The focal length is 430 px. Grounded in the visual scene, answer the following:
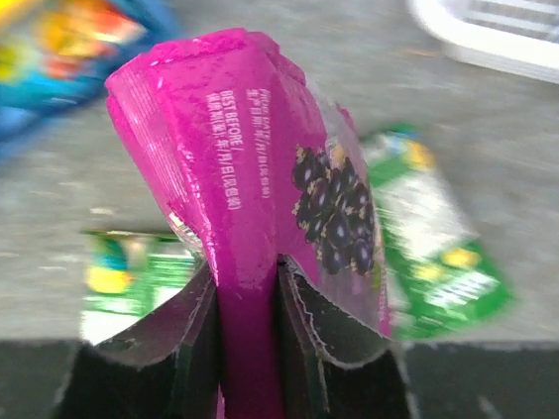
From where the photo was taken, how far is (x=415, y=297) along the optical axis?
33.2cm

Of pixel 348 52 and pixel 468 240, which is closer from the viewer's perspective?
pixel 468 240

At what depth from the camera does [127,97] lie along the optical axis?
125 mm

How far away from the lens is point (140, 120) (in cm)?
12.3

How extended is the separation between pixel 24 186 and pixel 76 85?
0.408 ft

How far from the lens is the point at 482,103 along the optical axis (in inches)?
13.83

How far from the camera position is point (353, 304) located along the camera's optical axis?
0.558ft

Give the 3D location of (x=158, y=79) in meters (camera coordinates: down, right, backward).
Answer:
(-0.036, -0.034, -0.119)

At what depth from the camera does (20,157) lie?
42.3cm

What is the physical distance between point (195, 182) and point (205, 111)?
0.020m

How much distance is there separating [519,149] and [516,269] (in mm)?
94

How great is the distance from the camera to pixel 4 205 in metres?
0.420

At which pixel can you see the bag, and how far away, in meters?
[263, 155], 0.118 meters

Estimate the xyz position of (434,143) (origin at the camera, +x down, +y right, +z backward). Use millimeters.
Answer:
(-54, 125, -354)

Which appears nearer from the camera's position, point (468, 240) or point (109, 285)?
point (468, 240)

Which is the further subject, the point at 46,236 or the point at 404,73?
the point at 46,236

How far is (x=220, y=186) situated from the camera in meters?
0.114

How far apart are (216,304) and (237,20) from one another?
34.7 centimetres
